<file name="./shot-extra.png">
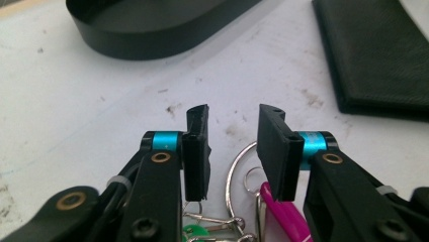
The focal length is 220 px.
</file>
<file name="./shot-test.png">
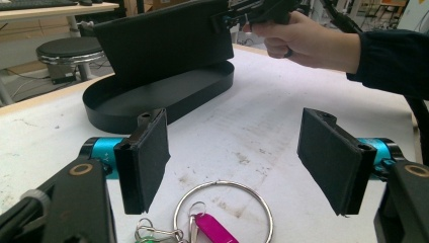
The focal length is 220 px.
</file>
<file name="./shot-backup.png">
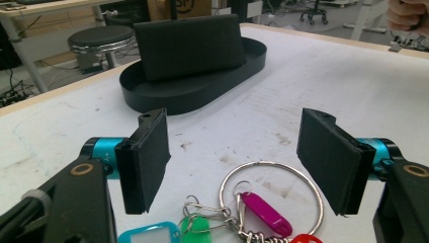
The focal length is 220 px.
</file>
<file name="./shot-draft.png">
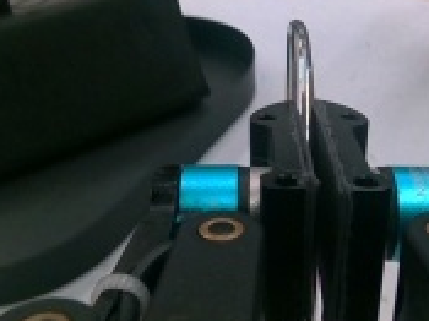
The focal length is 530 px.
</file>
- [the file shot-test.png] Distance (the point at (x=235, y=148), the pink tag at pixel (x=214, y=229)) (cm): 11.8
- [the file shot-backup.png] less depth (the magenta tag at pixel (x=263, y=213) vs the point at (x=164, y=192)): magenta tag at pixel (x=263, y=213)
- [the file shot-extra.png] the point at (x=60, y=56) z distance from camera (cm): 21.1
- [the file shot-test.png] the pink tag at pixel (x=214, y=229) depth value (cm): 18.2
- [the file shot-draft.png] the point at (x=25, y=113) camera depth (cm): 35.4
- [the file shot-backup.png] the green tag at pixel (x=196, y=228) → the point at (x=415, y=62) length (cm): 52.8
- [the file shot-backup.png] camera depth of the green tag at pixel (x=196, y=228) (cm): 16.7
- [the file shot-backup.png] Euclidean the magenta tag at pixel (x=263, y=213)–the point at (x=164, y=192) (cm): 8.9
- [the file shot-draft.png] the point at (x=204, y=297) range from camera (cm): 6.2
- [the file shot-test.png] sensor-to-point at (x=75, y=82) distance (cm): 188.9
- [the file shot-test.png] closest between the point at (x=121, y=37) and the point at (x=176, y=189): point at (x=176, y=189)
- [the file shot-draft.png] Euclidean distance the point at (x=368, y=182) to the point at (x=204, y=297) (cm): 3.5
